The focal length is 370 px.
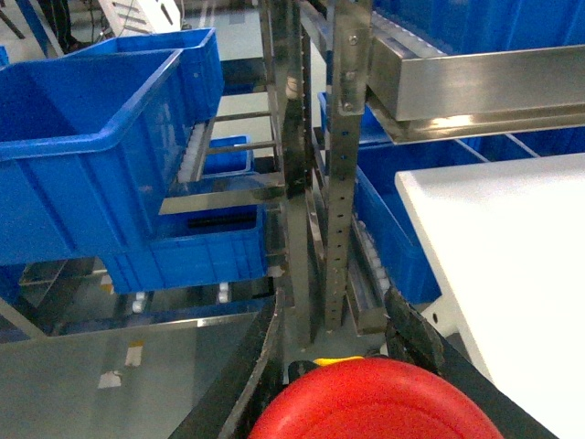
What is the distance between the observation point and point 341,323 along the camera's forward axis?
1.163 metres

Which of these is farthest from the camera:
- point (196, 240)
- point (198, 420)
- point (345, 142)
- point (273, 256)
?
point (273, 256)

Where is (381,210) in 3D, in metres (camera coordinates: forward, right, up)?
(0.839, 0.182, 0.039)

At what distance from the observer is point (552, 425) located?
0.314m

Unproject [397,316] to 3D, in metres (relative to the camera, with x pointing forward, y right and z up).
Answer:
(0.085, 0.022, -0.020)

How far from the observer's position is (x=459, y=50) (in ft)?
1.432

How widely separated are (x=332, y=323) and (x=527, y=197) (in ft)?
2.252

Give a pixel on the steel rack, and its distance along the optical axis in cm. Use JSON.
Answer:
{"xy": [347, 155], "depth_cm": 64.4}

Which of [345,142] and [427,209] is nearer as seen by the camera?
[427,209]

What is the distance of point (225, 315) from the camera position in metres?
0.929

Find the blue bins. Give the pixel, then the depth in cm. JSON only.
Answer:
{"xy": [83, 175], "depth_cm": 40.8}

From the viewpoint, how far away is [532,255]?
443mm

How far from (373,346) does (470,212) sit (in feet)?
2.391

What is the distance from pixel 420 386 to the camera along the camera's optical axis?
0.068 meters

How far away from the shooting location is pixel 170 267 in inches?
37.13

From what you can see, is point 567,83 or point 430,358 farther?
point 567,83

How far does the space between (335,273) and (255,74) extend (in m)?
0.659

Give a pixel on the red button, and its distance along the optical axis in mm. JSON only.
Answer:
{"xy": [375, 402], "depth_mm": 63}

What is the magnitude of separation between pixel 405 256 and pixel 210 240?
0.455m

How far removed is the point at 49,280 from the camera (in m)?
1.012
